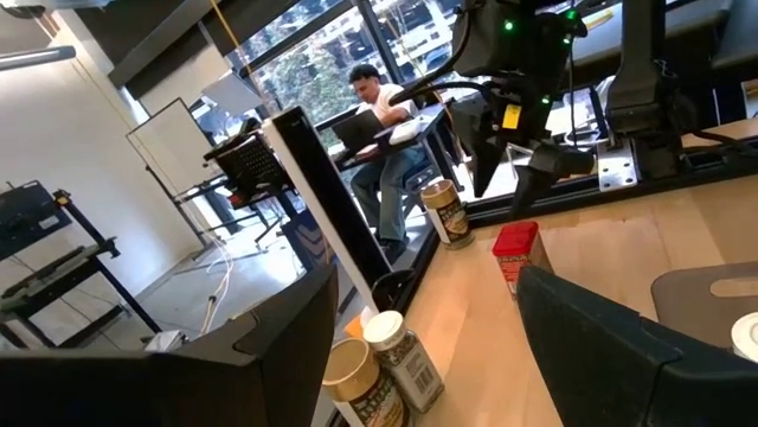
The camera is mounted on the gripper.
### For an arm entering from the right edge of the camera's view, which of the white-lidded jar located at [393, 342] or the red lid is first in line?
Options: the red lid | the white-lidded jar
the red lid

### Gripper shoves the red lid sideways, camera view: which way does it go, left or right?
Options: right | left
right

